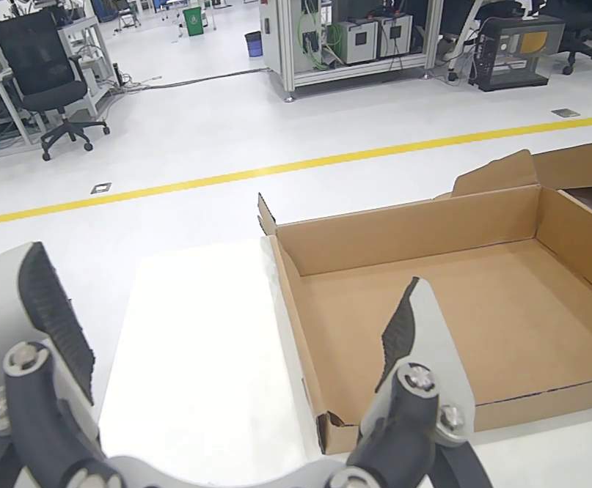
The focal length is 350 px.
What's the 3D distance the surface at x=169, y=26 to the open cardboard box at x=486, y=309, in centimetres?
Around 737.2 cm, point to point.
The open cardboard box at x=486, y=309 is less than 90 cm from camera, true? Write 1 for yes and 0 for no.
1
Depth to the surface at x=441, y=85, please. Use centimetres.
Looks like 299.5 cm.
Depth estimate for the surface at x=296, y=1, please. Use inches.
That's 107.4 in.
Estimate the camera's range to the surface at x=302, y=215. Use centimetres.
174.6 cm from the camera.
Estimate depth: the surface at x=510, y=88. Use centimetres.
285.2 cm or so.
